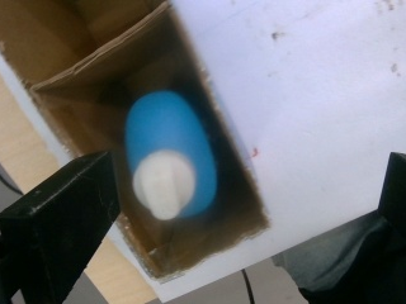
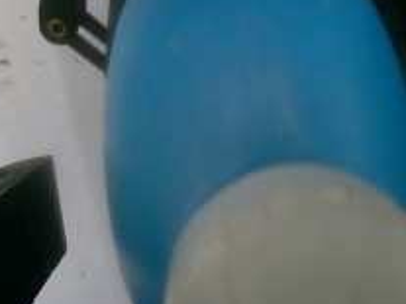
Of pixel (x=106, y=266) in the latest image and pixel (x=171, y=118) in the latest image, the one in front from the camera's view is pixel (x=171, y=118) in the latest image.
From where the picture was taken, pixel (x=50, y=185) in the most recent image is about 95 mm away.
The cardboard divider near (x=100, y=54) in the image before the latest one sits 162 mm from the camera.
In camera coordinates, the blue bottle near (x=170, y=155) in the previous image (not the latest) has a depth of 150 mm.
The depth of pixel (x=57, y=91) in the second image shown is 274 mm.
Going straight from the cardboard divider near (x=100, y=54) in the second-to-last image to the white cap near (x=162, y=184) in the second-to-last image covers 85 mm.
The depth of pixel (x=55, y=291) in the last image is 305 mm.
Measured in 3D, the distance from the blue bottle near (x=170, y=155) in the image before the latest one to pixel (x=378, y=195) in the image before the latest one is 317 mm.
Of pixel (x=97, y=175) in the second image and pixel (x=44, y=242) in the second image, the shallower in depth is pixel (x=44, y=242) in the second image.
